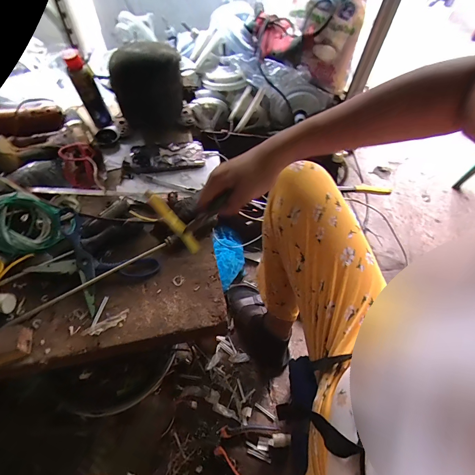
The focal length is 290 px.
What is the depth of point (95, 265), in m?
0.474
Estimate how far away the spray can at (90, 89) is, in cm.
66.5
